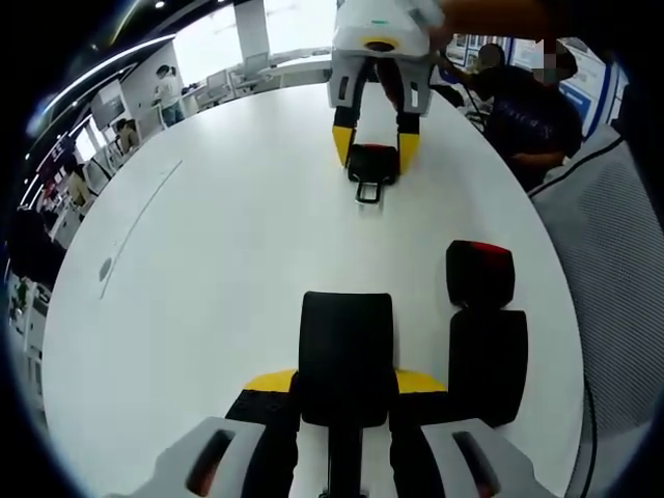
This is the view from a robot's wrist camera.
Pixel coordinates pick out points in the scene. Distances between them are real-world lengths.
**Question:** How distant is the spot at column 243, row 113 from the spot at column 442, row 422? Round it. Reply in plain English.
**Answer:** It comes to 60 centimetres.

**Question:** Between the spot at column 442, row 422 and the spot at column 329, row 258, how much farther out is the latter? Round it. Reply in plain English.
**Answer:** 12 centimetres.

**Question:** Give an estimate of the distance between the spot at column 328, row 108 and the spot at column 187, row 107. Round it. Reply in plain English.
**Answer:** Looks like 424 centimetres.

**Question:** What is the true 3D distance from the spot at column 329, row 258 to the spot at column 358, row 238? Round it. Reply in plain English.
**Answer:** They're about 3 centimetres apart.

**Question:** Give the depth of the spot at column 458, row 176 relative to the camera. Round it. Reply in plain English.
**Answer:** Depth: 23 centimetres.

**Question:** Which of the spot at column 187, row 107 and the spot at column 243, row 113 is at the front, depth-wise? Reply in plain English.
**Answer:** The nearer one is the spot at column 243, row 113.

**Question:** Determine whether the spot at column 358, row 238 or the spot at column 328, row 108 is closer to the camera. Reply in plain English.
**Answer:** Looks like the spot at column 358, row 238.

